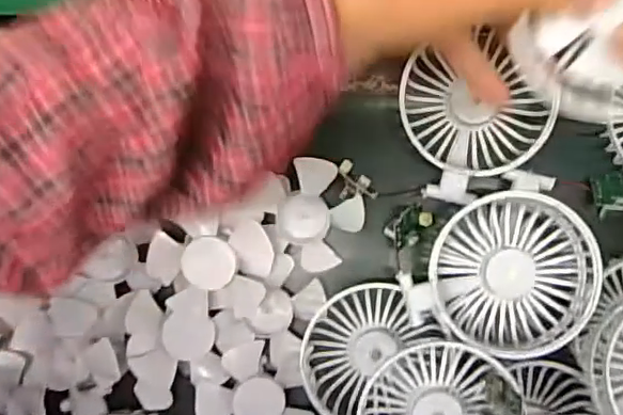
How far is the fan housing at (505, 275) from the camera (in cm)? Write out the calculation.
Endpoints: (428, 275), (602, 275)
Physical size ≈ 9.9 cm
Size in the image = 602 − 428 = 174 px
Focal length ≈ 620 px
Depth = focal length × physical size ÷ size in the image = 620 × 9.9 ÷ 174 = 35.3 cm
